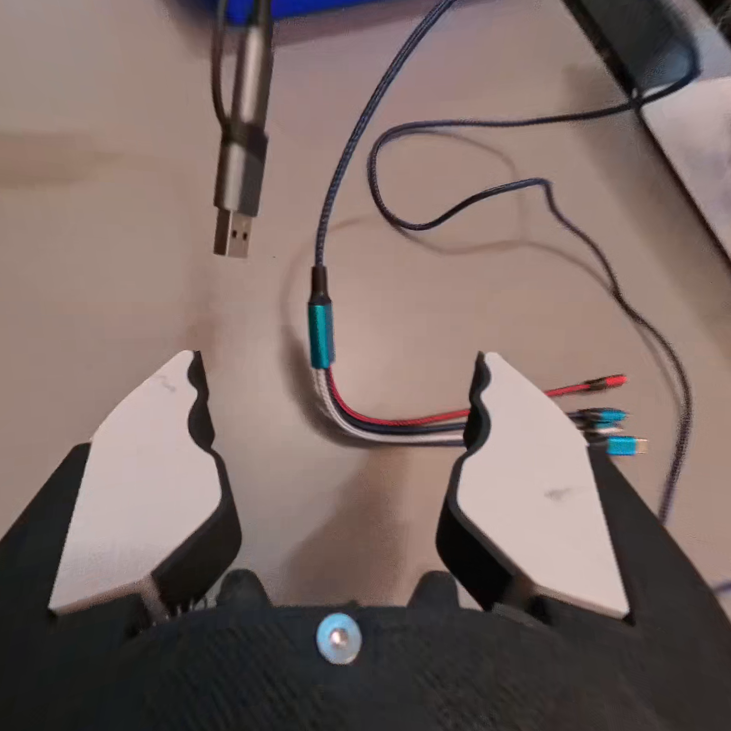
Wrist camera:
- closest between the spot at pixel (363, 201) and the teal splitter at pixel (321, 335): The teal splitter at pixel (321, 335).
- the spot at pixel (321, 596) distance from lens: 6.1 inches.
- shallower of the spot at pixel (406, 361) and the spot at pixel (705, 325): The spot at pixel (406, 361).
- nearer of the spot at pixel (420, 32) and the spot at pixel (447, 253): The spot at pixel (420, 32).
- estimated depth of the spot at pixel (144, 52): 7.8 inches.
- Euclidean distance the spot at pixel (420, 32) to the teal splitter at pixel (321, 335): 4.9 inches.
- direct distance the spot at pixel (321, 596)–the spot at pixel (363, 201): 7.8 inches.
